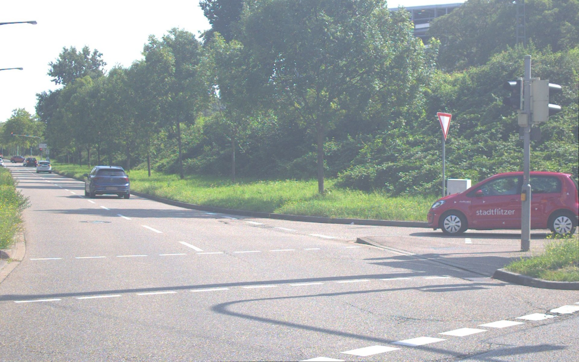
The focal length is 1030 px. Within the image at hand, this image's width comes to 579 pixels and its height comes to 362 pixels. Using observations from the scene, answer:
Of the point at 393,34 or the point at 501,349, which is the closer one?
the point at 501,349

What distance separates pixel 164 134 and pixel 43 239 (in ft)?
191

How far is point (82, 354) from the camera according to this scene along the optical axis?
8401 mm

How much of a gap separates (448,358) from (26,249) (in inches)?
434

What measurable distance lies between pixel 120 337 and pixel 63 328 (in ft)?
2.56

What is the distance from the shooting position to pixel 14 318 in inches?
408

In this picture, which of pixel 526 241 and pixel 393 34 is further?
pixel 393 34

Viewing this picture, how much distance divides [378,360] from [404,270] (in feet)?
24.1

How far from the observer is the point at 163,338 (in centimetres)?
914

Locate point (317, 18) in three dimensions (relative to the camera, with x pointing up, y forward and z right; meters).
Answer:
(5.28, 34.65, 1.00)

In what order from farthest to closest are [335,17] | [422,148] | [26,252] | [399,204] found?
[422,148] > [335,17] > [399,204] > [26,252]

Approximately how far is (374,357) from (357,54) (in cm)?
2558

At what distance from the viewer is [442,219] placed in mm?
23733

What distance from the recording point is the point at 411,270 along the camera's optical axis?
51.0ft

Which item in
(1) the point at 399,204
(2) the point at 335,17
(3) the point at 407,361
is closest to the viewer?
(3) the point at 407,361

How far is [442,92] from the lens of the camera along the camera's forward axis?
41246 millimetres

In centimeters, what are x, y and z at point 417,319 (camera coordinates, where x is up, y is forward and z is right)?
(-143, 1047, 131)

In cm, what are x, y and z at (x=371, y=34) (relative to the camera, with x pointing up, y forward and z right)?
(459, 3348, 271)

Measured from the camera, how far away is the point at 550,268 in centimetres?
1423

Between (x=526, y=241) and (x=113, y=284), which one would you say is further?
(x=526, y=241)

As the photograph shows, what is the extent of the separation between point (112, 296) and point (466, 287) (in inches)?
175

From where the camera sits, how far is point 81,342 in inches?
354

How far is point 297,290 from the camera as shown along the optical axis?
12833 millimetres
